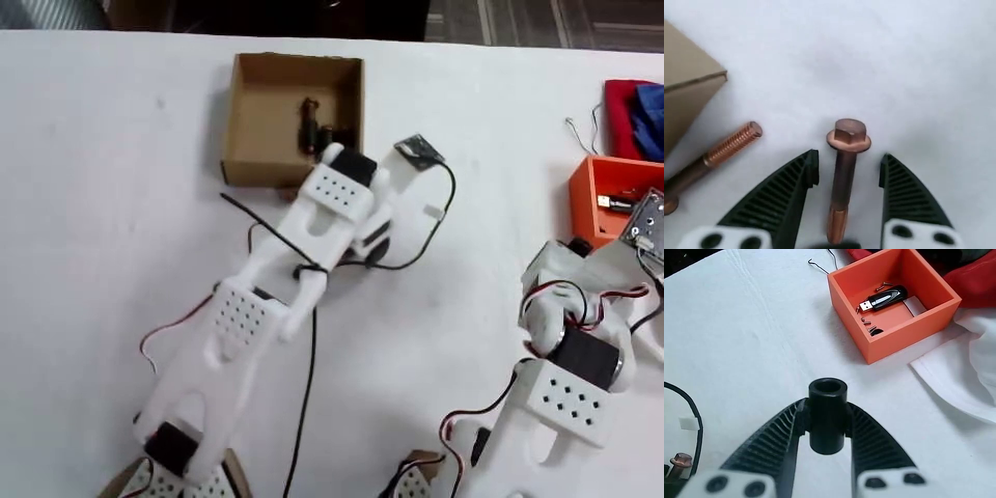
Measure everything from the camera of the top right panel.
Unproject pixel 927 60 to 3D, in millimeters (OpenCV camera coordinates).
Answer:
(47, -31, 113)

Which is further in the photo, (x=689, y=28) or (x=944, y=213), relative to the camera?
(x=689, y=28)

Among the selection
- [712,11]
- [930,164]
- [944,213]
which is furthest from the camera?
[930,164]

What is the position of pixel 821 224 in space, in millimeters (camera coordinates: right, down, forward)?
(-5, 62, 146)

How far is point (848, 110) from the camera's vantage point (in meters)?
0.12

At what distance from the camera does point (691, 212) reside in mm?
144

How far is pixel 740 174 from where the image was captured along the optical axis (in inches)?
5.34

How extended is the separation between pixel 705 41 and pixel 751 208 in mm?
81

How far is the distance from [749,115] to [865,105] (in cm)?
6.1

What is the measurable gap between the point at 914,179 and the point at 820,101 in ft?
0.19

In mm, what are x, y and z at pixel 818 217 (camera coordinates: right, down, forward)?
(-7, 57, 144)

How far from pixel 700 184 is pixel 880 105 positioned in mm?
113

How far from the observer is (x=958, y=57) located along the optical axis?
0.11 metres

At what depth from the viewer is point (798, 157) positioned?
0.407 ft

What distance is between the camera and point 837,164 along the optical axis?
0.12m

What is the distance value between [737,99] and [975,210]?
14.6 cm

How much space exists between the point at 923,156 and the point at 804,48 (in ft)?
0.28

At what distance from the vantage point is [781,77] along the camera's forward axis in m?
0.12

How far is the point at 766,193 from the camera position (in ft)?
0.32

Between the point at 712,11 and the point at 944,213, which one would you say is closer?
the point at 944,213

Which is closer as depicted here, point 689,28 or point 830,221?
point 689,28

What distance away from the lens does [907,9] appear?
106mm

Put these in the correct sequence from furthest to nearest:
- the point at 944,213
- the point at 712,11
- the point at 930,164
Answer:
the point at 930,164 → the point at 712,11 → the point at 944,213
